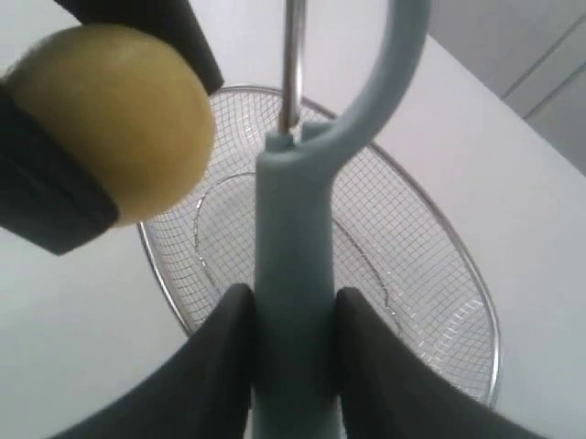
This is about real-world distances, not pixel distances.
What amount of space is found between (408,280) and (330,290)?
11.77 inches

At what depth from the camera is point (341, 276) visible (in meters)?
0.386

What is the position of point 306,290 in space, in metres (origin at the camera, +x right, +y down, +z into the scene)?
(0.003, 0.020, 0.102)

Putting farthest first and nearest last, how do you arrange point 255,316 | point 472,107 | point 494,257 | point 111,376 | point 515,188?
point 472,107 → point 515,188 → point 494,257 → point 111,376 → point 255,316

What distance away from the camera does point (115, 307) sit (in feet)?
1.046

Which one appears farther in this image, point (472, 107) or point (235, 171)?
point (472, 107)

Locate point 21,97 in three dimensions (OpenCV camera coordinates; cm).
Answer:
(-5.5, -2.1, 9.2)

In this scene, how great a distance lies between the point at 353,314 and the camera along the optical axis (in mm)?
99

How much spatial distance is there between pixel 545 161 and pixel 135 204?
22.39 inches

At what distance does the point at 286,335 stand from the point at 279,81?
41.9 centimetres

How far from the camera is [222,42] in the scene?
0.491m

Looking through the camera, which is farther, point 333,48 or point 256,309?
point 333,48

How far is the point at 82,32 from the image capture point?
100mm

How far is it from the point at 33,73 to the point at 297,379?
0.086 metres

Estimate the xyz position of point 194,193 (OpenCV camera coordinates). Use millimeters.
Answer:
(-82, -5, 378)

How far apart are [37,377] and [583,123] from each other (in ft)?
3.525

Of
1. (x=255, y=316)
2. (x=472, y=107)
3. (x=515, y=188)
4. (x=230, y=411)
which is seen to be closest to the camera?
(x=230, y=411)

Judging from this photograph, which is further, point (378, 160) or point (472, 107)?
point (472, 107)

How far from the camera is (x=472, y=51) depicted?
1.052 m

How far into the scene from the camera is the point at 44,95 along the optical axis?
9.3cm

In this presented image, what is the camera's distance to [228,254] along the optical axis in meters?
0.365

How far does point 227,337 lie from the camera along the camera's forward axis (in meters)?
0.088

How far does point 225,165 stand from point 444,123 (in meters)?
0.282
